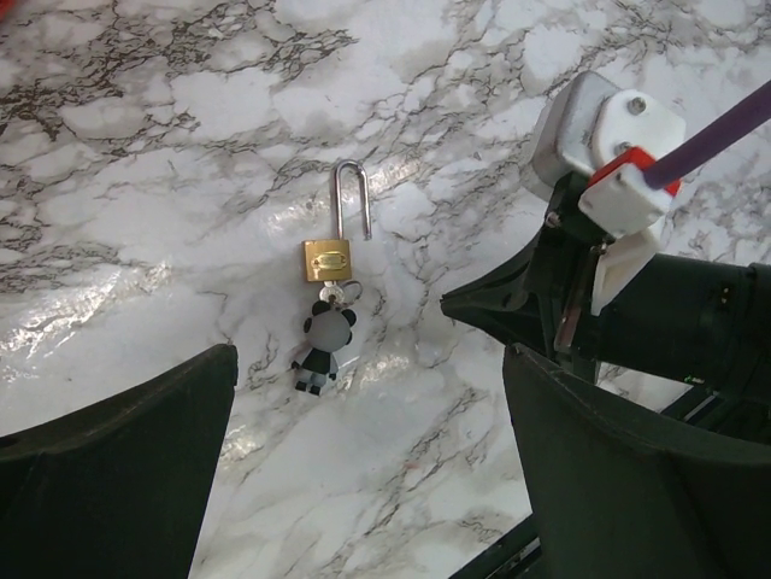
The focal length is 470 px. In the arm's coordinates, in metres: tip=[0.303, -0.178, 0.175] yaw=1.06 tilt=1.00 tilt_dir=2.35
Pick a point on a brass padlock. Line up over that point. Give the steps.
Brass padlock: at (328, 256)
Going straight down, the gripper lands at: (278, 340)
Offset right in the image: about 0.028 m
Offset up in the image: about 0.052 m
Image right, in the arm's axes = (cos(yaw), sin(yaw)) = (cos(1.06), sin(1.06)) = (0.489, 0.872)
Image up, in the arm's axes = (-sin(yaw), cos(yaw)) = (-0.872, 0.489)
Move = offset right * image right + offset up * image up = 0.028 * (0.489, 0.872) + 0.052 * (-0.872, 0.489) = (-0.032, 0.050) m
Target = tip + move = (0.303, -0.178) + (-0.032, 0.050) = (0.271, -0.128) m
Distance to move = sqrt((-0.032)^2 + 0.050^2) = 0.059 m
Lined up before moving (within 0.02 m)? 0.059 >= 0.02, so no
